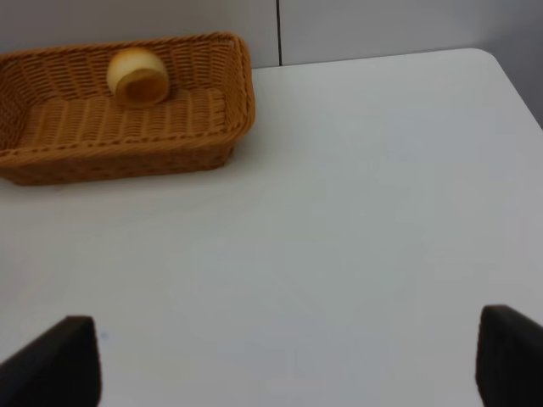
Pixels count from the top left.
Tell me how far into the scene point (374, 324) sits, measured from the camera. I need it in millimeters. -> 440
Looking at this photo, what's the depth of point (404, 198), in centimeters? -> 53.9
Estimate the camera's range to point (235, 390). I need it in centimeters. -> 41.0
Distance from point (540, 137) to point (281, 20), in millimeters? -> 347
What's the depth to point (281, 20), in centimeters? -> 67.5
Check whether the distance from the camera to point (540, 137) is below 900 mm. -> yes
